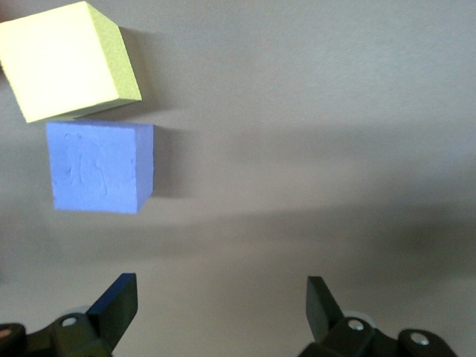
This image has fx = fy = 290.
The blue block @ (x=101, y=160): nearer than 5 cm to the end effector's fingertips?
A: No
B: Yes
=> A
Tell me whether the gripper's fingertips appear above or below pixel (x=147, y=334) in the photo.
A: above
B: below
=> A
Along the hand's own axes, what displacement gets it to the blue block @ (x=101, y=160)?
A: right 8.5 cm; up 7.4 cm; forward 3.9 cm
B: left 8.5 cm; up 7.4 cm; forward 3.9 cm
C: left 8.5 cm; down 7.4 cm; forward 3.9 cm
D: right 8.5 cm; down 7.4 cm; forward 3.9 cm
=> B
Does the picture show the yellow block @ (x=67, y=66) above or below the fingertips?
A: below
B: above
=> B
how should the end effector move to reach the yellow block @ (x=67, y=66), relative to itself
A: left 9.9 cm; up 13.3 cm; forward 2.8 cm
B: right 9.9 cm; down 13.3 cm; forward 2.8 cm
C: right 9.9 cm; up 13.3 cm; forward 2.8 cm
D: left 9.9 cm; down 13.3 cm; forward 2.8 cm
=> A
